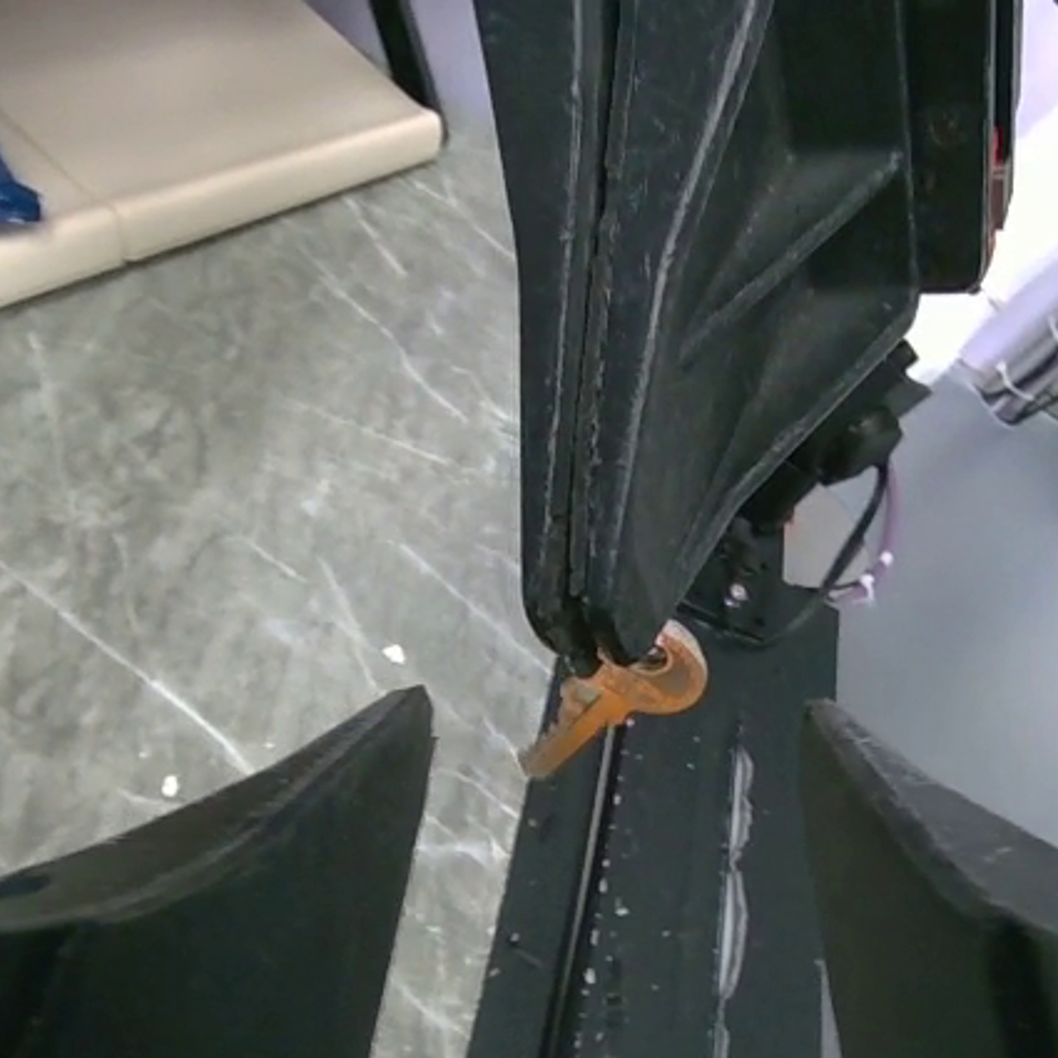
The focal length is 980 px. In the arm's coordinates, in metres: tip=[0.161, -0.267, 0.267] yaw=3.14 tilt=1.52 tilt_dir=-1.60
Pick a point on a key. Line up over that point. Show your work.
Key: pixel (668, 678)
Going straight down, the gripper lands at: (294, 1044)
Gap right in the image ≈ -0.002 m
Gap up in the image ≈ -0.006 m (measured in the arm's xy plane; from this camera angle, the point appears above the landing spot)
Image right, in the arm's axes = (cos(yaw), sin(yaw)) = (cos(3.14), sin(3.14)) = (-1.000, 0.002)
Image up, in the arm's axes = (-sin(yaw), cos(yaw)) = (-0.002, -1.000)
Move = gap right · image right + gap up · image up = -0.002 · (-1.000, 0.002) + (-0.006) · (-0.002, -1.000) = (0.002, 0.006) m
New position = tip + move = (0.161, -0.267) + (0.002, 0.006) = (0.163, -0.261) m
Length of the move = √(0.002² + 0.006²) = 0.006 m
Lined up already (within 0.02 m)? 0.006 < 0.02, so yes
